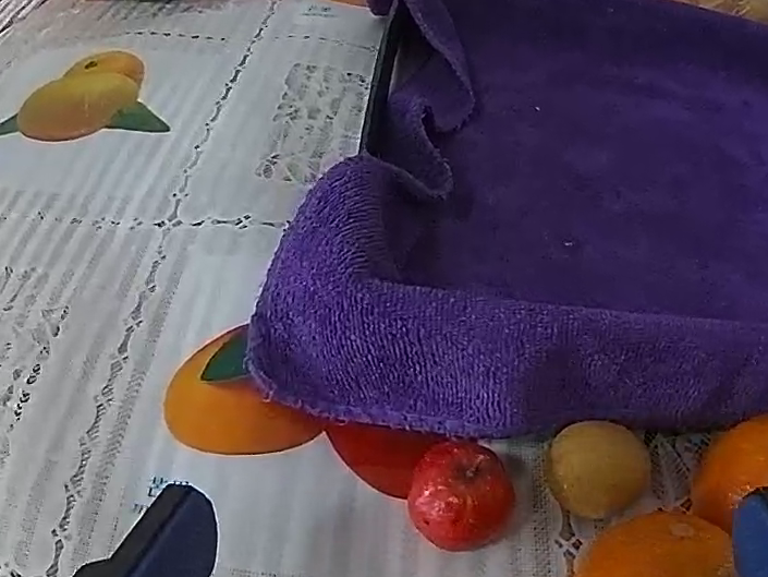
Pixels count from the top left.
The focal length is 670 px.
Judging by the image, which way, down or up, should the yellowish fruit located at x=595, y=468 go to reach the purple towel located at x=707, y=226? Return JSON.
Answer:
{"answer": "up"}
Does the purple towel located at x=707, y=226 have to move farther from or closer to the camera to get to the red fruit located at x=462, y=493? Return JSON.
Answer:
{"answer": "closer"}
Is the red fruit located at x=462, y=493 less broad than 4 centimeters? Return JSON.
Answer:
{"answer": true}
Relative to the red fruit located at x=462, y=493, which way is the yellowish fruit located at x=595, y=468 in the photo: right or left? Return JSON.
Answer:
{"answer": "right"}
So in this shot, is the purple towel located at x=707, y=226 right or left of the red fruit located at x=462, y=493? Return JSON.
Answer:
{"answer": "right"}
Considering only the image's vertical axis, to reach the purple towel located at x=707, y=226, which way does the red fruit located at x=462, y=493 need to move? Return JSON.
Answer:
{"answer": "up"}
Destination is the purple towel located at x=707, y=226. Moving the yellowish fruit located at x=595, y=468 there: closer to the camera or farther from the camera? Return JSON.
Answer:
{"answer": "farther"}
